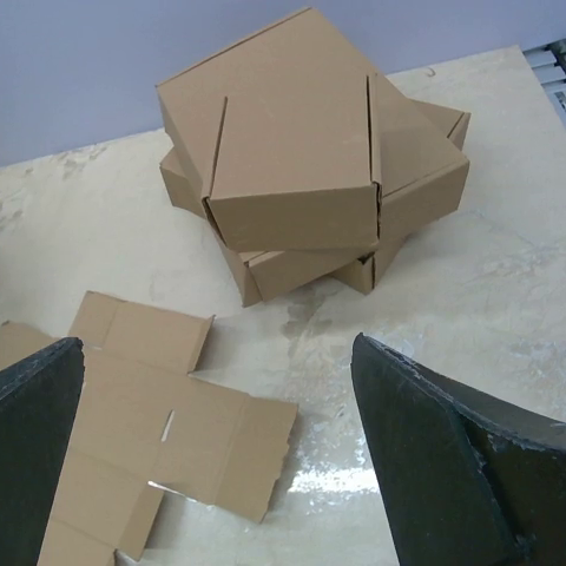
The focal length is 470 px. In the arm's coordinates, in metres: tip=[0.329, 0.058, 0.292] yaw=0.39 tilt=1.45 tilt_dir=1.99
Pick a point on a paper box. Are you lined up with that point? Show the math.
Paper box: pixel (156, 429)
Going straight down, the gripper lands at: (316, 489)
Gap right in the image ≈ -0.141 m
Gap up in the image ≈ 0.058 m
Image right, in the arm's axes = (cos(yaw), sin(yaw)) = (cos(0.39), sin(0.39)) = (0.925, 0.380)
Image up, in the arm's axes = (-sin(yaw), cos(yaw)) = (-0.380, 0.925)
Move = gap right * image right + gap up * image up = -0.141 * (0.925, 0.380) + 0.058 * (-0.380, 0.925) = (-0.152, 0.000) m
Target = tip + move = (0.329, 0.058) + (-0.152, 0.000) = (0.177, 0.058) m
Distance to move = sqrt((-0.152)^2 + 0.000^2) = 0.152 m
Lined up (within 0.02 m)? 0.152 >= 0.02, so no
